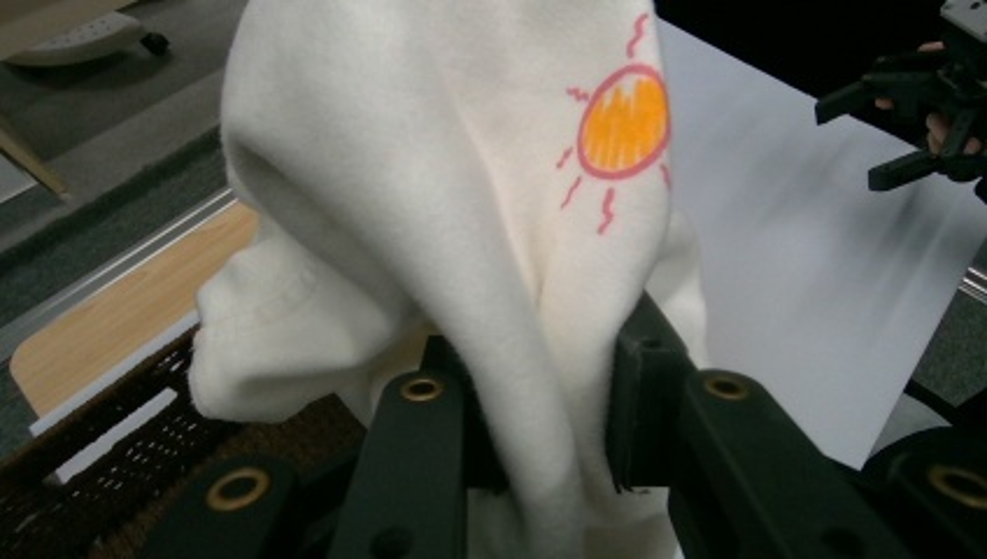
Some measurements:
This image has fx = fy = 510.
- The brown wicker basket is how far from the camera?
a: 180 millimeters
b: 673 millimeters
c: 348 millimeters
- c: 348 millimeters
